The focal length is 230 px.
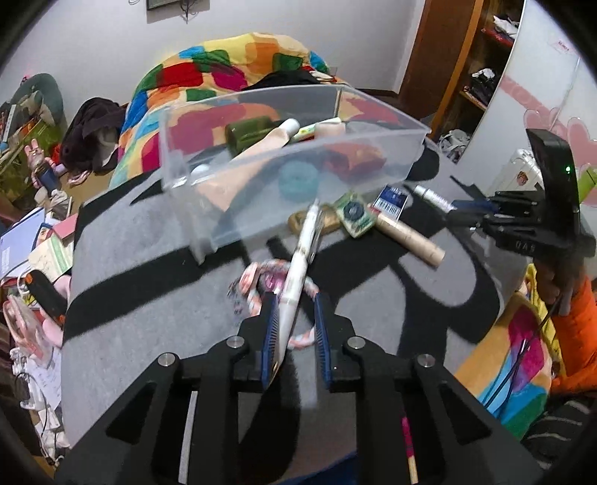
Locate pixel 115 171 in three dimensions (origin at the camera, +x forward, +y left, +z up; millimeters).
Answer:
(399, 437, 166)

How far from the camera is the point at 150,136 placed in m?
0.394

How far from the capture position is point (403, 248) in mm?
187

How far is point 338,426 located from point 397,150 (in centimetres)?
23.4

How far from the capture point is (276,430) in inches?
3.86

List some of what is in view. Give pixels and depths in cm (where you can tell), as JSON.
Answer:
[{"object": "clear bin", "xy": [287, 149]}, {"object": "white pen", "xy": [299, 269], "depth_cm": 14.8}]

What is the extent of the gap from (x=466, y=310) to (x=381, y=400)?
0.155m

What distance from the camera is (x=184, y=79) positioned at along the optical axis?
54.0 cm

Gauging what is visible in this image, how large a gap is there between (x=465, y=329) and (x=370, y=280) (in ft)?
0.313

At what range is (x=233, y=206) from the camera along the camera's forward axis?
0.151 metres

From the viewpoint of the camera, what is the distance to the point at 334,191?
20.0 cm

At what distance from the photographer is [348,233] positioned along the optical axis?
19.4 cm

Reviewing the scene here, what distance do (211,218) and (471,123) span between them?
1.854 m

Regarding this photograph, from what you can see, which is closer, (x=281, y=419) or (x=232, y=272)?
(x=281, y=419)

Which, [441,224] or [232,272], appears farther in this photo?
[441,224]

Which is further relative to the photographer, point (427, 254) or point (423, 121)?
point (423, 121)

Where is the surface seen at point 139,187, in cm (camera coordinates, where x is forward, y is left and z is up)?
(21.5, 18.6, 6.2)

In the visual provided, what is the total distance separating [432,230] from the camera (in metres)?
0.204
